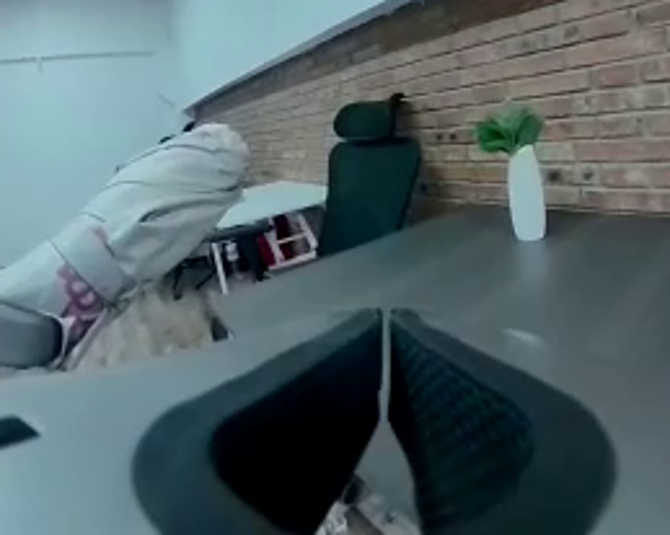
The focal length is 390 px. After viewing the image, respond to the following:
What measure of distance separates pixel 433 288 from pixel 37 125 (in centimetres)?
445.1

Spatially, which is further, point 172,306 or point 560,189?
point 172,306

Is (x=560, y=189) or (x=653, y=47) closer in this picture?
(x=653, y=47)

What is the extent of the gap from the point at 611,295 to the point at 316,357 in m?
0.596

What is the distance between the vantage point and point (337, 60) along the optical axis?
5.057 feet

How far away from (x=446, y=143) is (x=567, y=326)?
2.771 ft

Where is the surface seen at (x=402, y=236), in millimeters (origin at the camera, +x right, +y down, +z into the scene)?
(171, -75, 1008)

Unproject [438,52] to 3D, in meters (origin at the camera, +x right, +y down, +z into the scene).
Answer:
(0.324, -0.662, 1.070)

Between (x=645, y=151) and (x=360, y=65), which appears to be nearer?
(x=645, y=151)

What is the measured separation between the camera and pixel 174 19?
3.441m

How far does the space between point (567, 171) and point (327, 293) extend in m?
0.668

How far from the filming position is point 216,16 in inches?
92.41

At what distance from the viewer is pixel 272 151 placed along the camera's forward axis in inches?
94.42

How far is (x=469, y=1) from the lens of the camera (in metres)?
0.897

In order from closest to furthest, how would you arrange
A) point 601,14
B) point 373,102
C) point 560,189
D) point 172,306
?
point 601,14 < point 560,189 < point 373,102 < point 172,306

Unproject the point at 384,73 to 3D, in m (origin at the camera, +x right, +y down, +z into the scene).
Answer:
(0.175, -0.708, 1.316)

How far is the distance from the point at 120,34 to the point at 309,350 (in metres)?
4.770

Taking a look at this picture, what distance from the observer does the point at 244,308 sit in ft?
2.537

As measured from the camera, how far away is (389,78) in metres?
1.303

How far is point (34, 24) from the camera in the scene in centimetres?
308.5

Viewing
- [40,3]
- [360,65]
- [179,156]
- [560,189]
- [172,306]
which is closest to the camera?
[179,156]

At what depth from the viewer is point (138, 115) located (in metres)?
3.853

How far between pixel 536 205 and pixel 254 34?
5.967 feet
